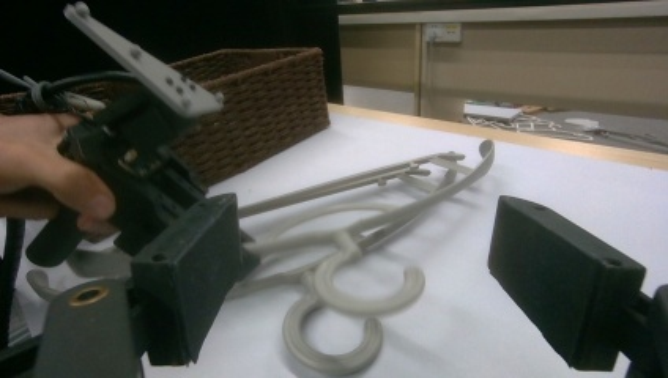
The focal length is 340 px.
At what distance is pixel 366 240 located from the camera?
30.1cm

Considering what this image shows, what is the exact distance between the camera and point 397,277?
0.880 feet

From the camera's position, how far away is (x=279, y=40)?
738 mm

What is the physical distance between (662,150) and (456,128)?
1607mm

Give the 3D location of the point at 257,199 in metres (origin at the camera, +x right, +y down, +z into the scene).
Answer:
(-0.087, 0.012, 0.393)

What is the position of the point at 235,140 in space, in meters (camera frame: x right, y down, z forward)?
(-0.125, -0.061, 0.437)

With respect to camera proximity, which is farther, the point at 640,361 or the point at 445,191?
the point at 445,191

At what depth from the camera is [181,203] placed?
9.68 inches

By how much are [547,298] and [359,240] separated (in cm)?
22.5

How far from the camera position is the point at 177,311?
0.207 ft

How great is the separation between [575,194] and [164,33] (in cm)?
65.5

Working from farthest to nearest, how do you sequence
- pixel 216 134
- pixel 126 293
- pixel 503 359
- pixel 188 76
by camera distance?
pixel 188 76, pixel 216 134, pixel 503 359, pixel 126 293

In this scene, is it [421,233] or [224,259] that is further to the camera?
[421,233]

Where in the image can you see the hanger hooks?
(347, 314)

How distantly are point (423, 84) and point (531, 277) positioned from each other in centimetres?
138.0

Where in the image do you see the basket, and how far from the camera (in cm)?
(260, 87), 44.6 cm

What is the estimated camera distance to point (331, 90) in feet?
2.818

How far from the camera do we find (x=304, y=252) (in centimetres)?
30.3

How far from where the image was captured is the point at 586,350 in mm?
71
